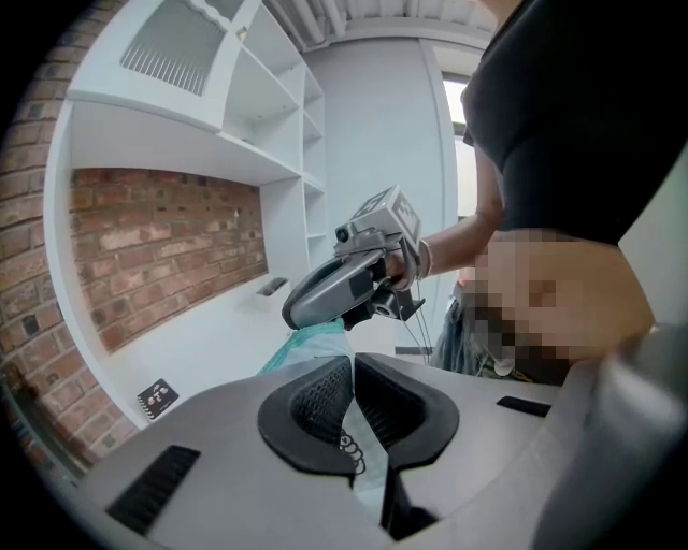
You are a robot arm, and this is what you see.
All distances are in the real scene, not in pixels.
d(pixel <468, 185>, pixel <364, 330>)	57 inches
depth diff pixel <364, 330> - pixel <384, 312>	10 inches
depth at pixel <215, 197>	20 inches
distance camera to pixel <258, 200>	30 inches
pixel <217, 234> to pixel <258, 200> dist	13 inches
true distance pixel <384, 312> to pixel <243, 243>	30 inches
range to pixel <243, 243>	28 inches
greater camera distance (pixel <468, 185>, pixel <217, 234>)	Pixel <468, 185>
